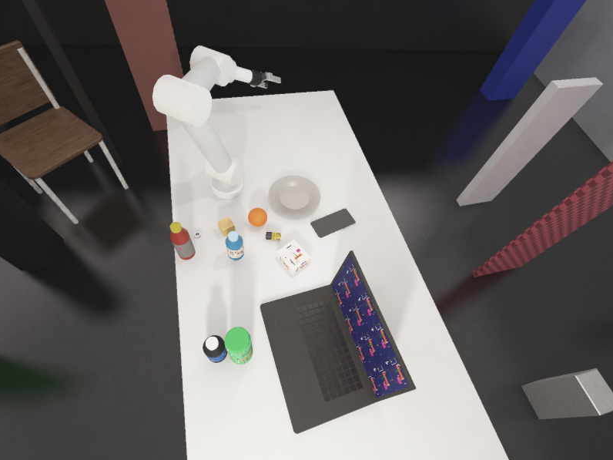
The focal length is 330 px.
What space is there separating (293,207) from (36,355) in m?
1.593

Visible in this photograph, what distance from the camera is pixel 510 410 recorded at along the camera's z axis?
1.760 metres

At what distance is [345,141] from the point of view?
141.2 centimetres

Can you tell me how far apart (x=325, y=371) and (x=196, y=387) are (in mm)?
343

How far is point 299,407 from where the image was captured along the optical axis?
840 mm

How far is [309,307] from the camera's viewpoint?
98.5cm

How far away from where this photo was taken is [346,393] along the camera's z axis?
2.850ft

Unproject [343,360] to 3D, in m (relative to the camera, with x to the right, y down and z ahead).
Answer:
(0.105, 0.366, 0.913)

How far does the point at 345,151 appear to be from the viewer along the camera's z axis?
4.524 feet

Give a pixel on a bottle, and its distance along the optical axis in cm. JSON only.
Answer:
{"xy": [215, 348], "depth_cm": 81.0}

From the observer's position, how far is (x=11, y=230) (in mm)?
1594

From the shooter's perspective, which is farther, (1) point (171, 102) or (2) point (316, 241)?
(2) point (316, 241)

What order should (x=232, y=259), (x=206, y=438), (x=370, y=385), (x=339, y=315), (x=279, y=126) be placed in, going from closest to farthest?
(x=206, y=438)
(x=370, y=385)
(x=339, y=315)
(x=232, y=259)
(x=279, y=126)

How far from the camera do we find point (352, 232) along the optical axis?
45.76 inches

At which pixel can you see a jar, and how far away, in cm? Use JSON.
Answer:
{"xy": [239, 345], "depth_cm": 77.1}

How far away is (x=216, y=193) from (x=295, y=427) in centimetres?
77.9

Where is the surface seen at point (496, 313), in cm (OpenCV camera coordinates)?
(119.9, 52.5, 205.6)

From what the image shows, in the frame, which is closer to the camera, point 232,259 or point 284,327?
point 284,327

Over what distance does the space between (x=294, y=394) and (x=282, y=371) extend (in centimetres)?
6.7

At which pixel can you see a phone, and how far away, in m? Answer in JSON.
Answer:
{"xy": [332, 223], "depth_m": 1.163}
